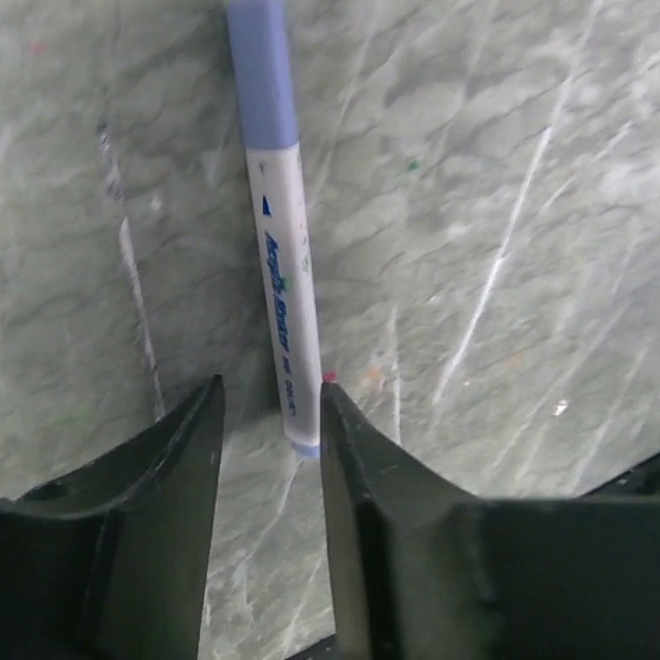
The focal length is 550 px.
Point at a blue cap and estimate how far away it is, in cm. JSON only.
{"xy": [257, 31], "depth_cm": 11.3}
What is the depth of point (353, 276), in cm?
16.0
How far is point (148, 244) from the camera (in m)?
0.128
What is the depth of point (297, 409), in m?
0.159
